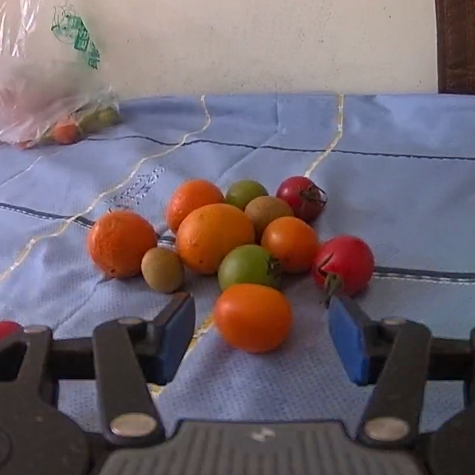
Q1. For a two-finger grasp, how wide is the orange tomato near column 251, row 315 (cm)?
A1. 3.3 cm

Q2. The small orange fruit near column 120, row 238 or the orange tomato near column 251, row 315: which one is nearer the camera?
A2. the orange tomato

